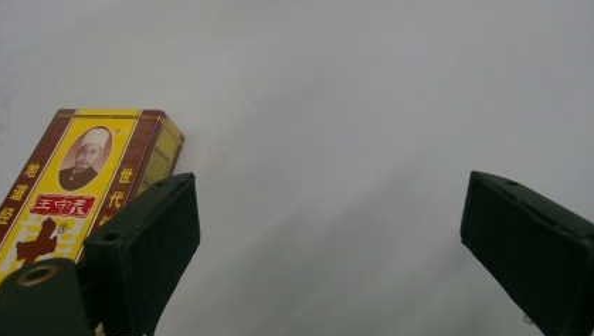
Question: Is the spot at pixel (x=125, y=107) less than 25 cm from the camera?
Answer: yes

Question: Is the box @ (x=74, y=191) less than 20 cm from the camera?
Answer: yes

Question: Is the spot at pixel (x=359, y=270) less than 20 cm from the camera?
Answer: yes

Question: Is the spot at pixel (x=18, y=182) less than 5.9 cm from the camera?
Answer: no

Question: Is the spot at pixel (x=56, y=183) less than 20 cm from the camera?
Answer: yes

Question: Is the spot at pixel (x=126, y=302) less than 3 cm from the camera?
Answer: no

